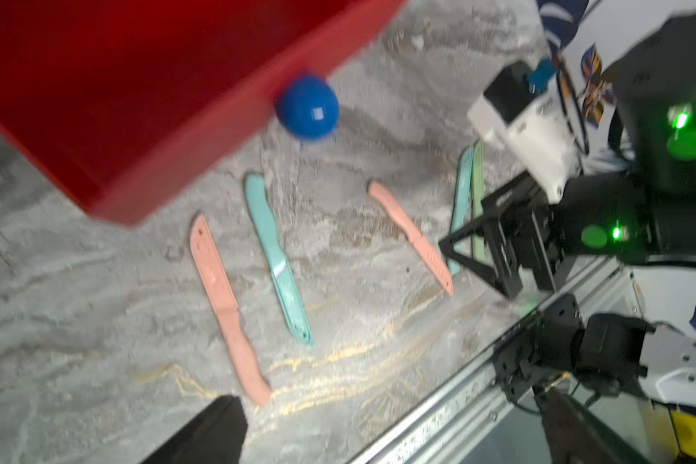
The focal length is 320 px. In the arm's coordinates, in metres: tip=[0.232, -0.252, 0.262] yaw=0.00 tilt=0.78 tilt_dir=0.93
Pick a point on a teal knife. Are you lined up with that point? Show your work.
Teal knife: at (260, 211)
Where the gripper would land if lowered straight down: (262, 318)
Error right in the image: about -0.008 m
Error up in the image: about 0.096 m
Image right, in the arm's axes = (cos(yaw), sin(yaw)) = (cos(0.00), sin(0.00)) = (1.000, 0.000)
Image up, in the arm's axes = (-sin(yaw), cos(yaw)) = (0.000, 1.000)
Move = error right * image right + error up * image up = -0.008 * (1.000, 0.000) + 0.096 * (0.000, 1.000) = (-0.008, 0.096) m
Target = tip + move = (0.232, -0.252) + (-0.008, 0.096) = (0.224, -0.156) m
Length of the move = sqrt((-0.008)^2 + 0.096^2) = 0.096 m
Lined up (within 0.02 m)? 0.096 >= 0.02, so no
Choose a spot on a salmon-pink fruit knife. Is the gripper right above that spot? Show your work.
Salmon-pink fruit knife: at (205, 253)
Where the gripper would land if lowered straight down: (262, 318)
Error right in the image: about -0.051 m
Error up in the image: about 0.057 m
Image right, in the arm's axes = (cos(yaw), sin(yaw)) = (cos(0.00), sin(0.00)) = (1.000, 0.000)
Image up, in the arm's axes = (-sin(yaw), cos(yaw)) = (0.000, 1.000)
Move = error right * image right + error up * image up = -0.051 * (1.000, 0.000) + 0.057 * (0.000, 1.000) = (-0.051, 0.057) m
Target = tip + move = (0.232, -0.252) + (-0.051, 0.057) = (0.181, -0.195) m
Length of the move = sqrt((-0.051)^2 + 0.057^2) = 0.076 m
Lined up (within 0.02 m)? 0.076 >= 0.02, so no
